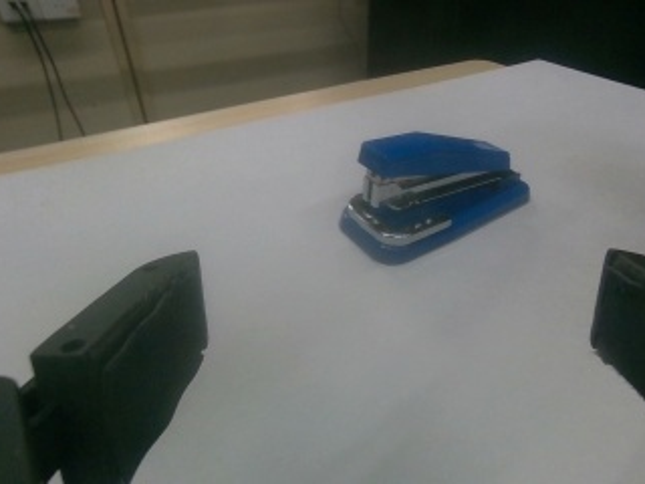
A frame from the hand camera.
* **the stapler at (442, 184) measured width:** 6.9 cm
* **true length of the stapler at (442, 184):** 11.0 cm
